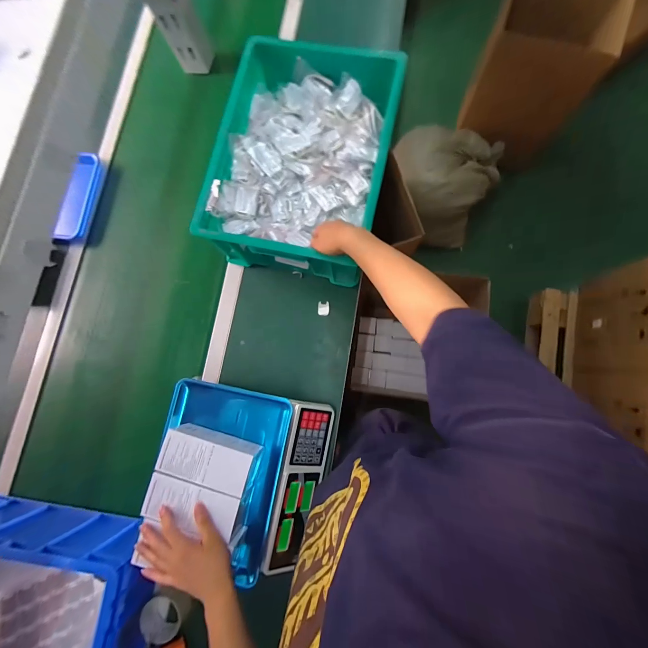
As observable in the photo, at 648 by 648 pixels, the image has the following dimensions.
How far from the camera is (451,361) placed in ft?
0.960

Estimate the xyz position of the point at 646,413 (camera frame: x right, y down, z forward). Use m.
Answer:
(1.009, 0.280, 0.899)

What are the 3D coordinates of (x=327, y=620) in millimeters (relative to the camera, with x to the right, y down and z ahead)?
(3, 227, 222)

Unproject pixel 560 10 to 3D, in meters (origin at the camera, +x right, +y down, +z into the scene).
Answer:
(0.978, -1.296, 1.206)

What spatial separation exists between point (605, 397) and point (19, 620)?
1687 mm

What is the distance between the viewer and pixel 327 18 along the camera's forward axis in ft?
3.656

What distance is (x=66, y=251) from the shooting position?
82.1 cm

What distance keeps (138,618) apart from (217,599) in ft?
1.115

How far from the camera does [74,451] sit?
2.482ft

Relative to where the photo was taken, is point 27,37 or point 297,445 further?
point 297,445

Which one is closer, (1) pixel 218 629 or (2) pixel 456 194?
(1) pixel 218 629

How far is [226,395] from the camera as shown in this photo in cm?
60.4

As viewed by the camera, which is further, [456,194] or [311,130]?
[456,194]

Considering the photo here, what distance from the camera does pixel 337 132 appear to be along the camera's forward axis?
663 mm

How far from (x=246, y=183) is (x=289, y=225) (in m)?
0.126

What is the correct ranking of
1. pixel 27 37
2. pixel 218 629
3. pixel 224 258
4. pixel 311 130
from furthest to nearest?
1. pixel 224 258
2. pixel 311 130
3. pixel 218 629
4. pixel 27 37

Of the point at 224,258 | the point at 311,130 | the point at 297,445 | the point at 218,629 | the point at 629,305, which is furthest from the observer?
the point at 629,305

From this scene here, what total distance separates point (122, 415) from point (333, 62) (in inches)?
39.46

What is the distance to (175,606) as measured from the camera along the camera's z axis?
2.065ft

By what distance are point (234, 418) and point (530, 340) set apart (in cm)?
140.4

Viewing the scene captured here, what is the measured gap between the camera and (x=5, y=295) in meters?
0.294

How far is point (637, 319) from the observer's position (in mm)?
987

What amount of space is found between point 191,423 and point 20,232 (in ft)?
1.358
